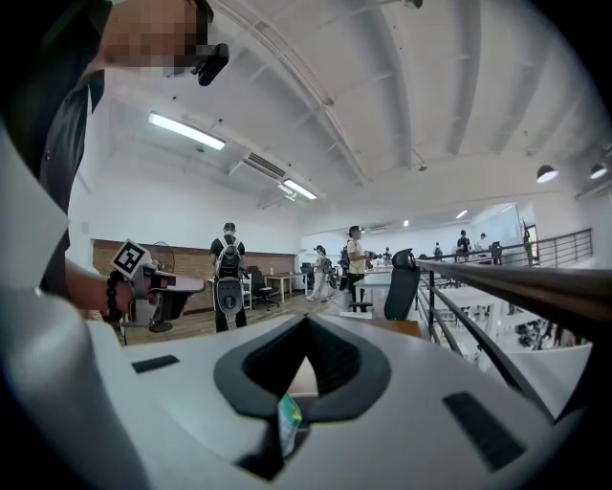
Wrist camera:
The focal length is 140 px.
Check: point <339, 110> nearer than 0.91m to camera? Answer in JSON.
=> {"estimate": false}
Would you say point <302, 263> or point <229, 197> is farther from the camera? Answer in JSON.
=> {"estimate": "point <302, 263>"}
Estimate the camera's range to point <403, 252>. Measure in m. Answer in JSON.
=> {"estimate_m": 1.09}
depth from camera for point <290, 265>
Measure in m. Answer in JSON.
=> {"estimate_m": 4.77}
